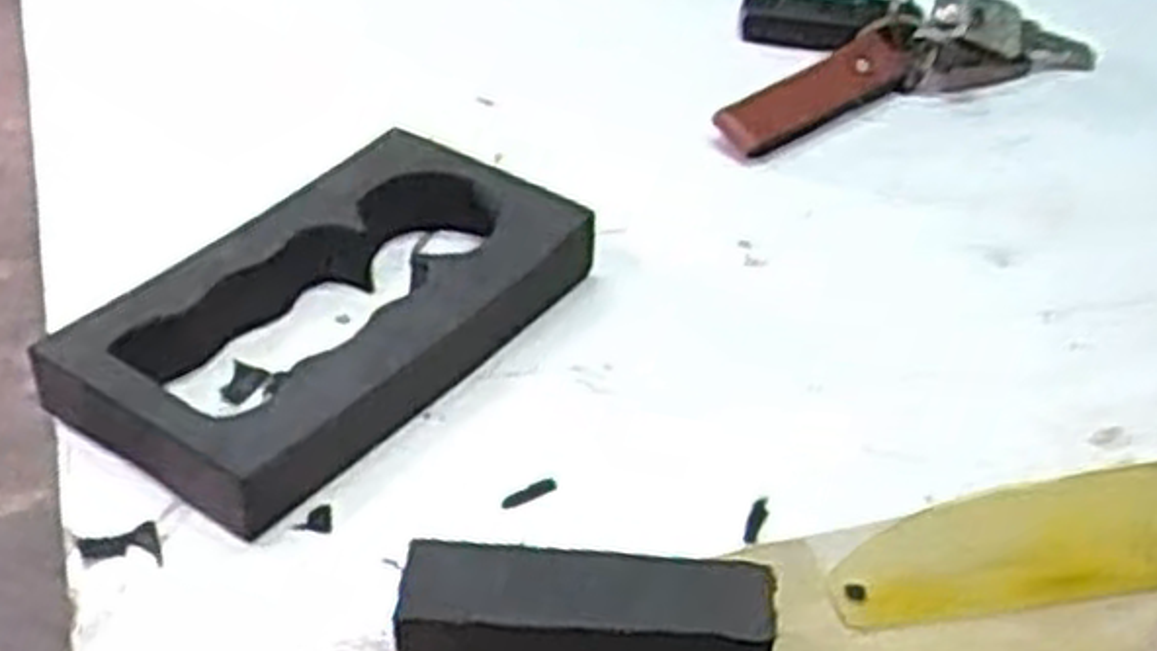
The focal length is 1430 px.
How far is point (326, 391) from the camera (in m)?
0.39
